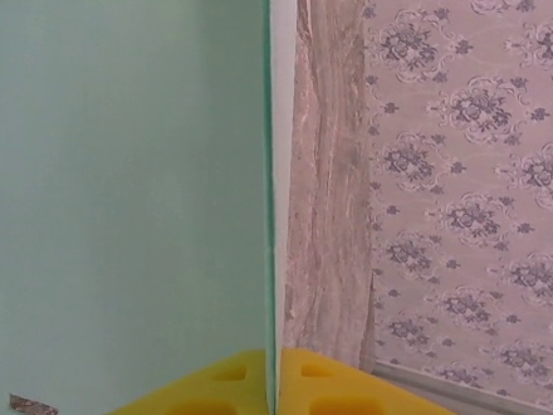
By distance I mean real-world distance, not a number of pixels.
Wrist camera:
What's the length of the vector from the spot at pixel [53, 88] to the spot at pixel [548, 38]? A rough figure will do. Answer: About 39 centimetres.
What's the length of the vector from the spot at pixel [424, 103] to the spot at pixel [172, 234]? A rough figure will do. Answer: About 37 centimetres.
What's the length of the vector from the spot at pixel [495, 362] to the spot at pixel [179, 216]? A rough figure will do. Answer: About 54 centimetres.
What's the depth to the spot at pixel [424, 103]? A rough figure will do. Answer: About 46 centimetres.
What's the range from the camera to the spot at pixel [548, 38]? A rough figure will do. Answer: About 39 centimetres.
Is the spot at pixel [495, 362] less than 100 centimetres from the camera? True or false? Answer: True.
